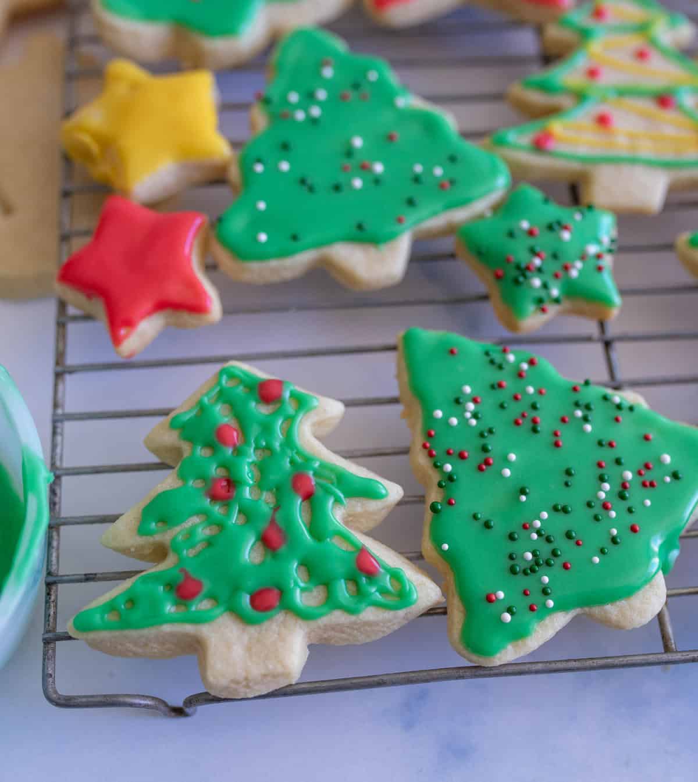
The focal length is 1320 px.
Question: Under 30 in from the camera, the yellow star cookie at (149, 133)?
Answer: Yep.

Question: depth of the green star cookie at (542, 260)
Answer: 13.3 in.

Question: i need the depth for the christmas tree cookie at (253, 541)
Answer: 11.8 in.

